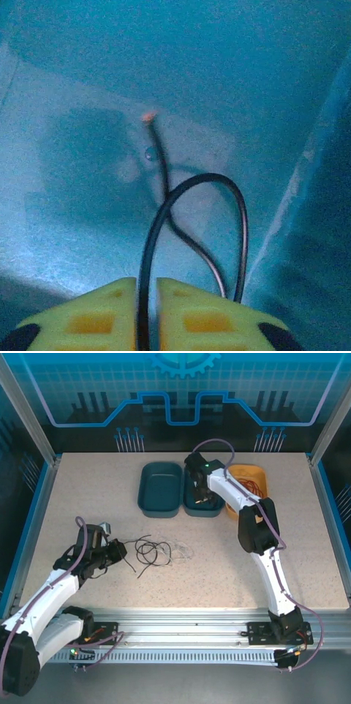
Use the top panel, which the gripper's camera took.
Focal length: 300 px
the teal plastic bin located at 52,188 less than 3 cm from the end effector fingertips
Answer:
Nope.
